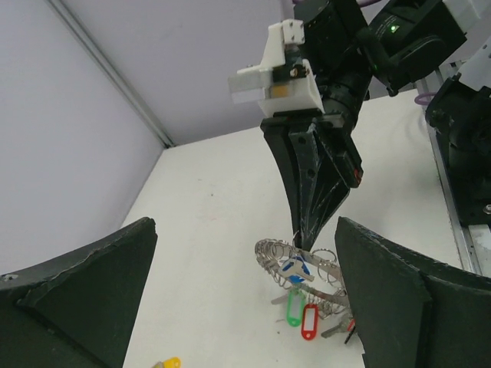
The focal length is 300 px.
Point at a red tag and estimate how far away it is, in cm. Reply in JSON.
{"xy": [311, 310], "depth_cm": 41.8}
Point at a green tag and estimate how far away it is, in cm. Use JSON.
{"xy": [295, 297], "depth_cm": 44.1}
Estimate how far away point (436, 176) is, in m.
0.470
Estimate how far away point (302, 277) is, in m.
0.306
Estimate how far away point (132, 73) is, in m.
0.819
